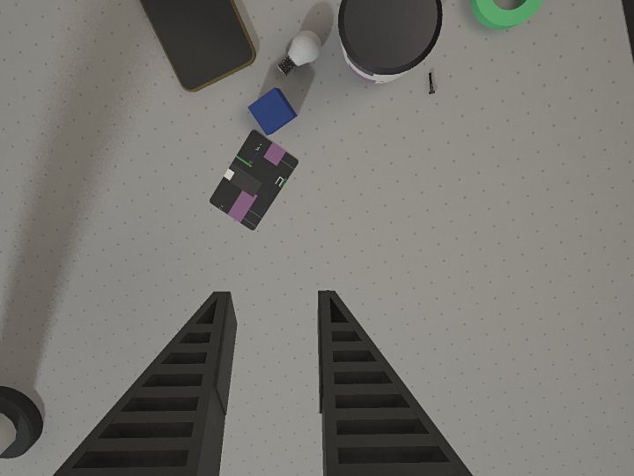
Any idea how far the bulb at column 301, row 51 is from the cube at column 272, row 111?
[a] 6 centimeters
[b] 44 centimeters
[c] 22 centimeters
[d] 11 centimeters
a
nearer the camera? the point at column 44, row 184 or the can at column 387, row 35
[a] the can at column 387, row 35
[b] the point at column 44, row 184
a
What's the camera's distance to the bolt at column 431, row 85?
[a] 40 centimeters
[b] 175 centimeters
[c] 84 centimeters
a
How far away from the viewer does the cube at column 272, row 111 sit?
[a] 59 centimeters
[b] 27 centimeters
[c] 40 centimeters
c
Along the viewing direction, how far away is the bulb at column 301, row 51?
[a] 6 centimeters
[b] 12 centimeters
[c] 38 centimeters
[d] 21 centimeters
c
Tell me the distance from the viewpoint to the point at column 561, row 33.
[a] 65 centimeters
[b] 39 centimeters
b
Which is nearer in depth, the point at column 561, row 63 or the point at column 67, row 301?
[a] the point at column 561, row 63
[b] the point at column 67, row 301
a
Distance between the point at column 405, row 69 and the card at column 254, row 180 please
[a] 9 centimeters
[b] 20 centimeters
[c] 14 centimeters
b
